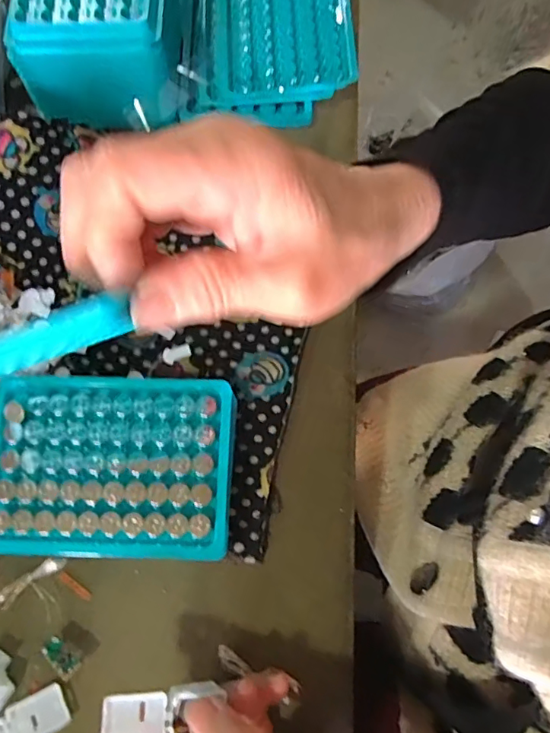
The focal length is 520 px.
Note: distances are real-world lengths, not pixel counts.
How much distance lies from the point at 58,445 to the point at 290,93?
0.287 m

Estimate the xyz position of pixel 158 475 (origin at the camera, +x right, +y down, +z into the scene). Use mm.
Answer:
(-62, 59, 270)

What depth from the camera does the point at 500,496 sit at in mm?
254

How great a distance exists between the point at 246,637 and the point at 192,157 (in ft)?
0.800

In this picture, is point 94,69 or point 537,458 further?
point 94,69

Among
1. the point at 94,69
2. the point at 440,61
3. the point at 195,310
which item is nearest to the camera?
the point at 195,310

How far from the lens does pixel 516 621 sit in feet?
0.693

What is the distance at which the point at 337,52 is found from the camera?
0.380 meters

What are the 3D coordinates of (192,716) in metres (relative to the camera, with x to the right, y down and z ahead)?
(-0.038, 0.158, 0.223)

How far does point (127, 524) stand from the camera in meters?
0.260

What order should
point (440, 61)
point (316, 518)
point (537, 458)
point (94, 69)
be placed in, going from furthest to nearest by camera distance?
point (440, 61)
point (94, 69)
point (316, 518)
point (537, 458)

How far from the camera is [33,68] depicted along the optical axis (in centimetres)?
32.8

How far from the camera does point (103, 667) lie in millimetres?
270

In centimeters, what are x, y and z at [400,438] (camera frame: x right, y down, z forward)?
(10.0, 5.9, 41.8)

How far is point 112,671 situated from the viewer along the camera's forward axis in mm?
269

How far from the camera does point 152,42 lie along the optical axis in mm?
319

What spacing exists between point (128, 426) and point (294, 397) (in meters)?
0.099

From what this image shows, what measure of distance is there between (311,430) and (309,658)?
0.124 metres

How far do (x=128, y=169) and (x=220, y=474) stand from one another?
6.85 inches

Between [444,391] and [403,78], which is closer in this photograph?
[444,391]

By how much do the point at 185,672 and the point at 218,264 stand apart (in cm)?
21.8

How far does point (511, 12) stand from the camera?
1.207 metres

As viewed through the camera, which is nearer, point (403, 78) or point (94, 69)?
point (94, 69)
